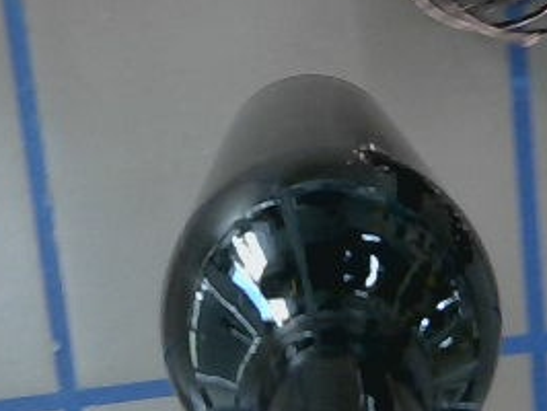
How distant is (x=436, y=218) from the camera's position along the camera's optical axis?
197 mm

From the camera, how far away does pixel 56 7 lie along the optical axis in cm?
46.0

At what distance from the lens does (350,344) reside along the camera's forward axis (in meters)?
0.16

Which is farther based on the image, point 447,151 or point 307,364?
point 447,151

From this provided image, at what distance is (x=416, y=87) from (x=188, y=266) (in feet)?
0.97

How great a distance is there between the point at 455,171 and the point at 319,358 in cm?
33.3

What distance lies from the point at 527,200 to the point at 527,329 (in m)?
0.07

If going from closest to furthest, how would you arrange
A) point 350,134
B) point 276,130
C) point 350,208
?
point 350,208, point 350,134, point 276,130

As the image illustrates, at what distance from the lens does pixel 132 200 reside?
0.48 meters

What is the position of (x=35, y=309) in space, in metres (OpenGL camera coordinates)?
(-0.122, -0.053, -0.497)

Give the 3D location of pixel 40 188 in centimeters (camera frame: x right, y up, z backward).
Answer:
(-11.8, 0.9, -48.2)

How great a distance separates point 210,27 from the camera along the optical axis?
0.46m

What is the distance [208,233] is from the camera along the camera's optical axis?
0.20 meters

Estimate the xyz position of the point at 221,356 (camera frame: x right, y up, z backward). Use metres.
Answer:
(-0.010, -0.028, -0.184)

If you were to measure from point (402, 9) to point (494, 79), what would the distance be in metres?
0.06

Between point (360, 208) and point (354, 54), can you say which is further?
point (354, 54)

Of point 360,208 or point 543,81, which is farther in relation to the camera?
point 543,81

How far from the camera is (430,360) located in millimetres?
177

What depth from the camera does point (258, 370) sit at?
170 mm

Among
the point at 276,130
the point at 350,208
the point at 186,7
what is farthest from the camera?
the point at 186,7

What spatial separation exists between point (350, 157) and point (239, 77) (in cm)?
27.1

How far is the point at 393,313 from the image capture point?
0.580 feet

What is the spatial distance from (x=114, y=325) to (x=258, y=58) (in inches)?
6.18
